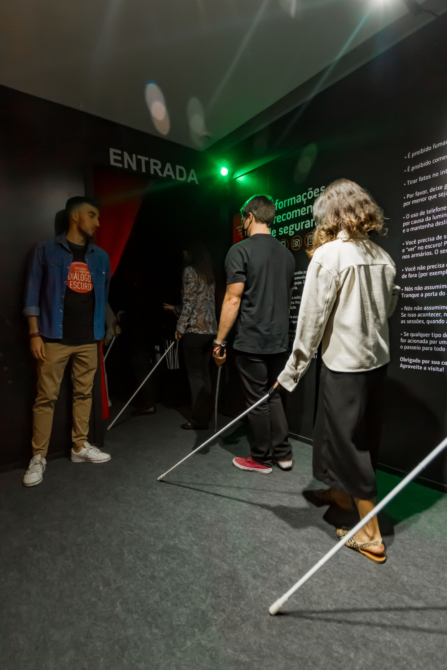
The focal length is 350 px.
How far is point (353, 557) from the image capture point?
1535 millimetres

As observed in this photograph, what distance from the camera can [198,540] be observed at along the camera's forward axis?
166 cm

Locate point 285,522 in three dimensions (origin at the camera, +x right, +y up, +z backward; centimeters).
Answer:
(32, -97, -179)

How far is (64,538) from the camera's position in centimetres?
169

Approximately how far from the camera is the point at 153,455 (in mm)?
2656

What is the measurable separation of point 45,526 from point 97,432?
1000 mm

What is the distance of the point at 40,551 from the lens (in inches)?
62.9

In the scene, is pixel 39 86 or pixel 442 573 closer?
pixel 442 573

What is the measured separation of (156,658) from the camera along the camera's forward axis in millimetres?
1083

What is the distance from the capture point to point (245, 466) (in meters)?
2.39

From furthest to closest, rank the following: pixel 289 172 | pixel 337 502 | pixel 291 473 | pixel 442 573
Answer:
pixel 289 172 > pixel 291 473 > pixel 337 502 > pixel 442 573

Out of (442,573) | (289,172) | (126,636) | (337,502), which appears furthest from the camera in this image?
(289,172)

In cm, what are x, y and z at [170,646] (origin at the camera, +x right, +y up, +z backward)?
(-17, -101, -112)

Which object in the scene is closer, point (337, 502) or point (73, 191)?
point (337, 502)

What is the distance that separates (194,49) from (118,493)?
3009 millimetres

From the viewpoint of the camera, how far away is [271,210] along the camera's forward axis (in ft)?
7.72

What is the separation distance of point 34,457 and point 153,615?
1554 millimetres

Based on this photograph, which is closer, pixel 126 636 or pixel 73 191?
pixel 126 636

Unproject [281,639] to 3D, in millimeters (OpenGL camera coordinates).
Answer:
(193, -1003, -1142)

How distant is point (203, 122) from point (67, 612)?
144 inches

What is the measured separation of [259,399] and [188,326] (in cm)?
103

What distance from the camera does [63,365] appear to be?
2.46 metres

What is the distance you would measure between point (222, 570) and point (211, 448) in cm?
135
